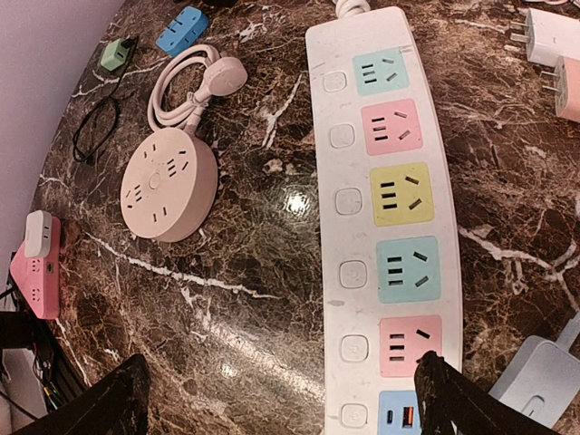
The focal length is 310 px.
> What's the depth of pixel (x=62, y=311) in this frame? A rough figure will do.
around 35 cm
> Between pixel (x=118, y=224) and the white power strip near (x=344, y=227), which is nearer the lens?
the white power strip near (x=344, y=227)
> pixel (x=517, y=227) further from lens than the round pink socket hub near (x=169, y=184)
no
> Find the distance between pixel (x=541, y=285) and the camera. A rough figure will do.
around 14 cm
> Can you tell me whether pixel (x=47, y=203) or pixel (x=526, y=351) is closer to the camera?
pixel (x=526, y=351)
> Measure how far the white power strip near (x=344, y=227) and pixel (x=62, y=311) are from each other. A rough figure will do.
around 41 cm
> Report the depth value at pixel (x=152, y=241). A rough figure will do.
around 28 cm
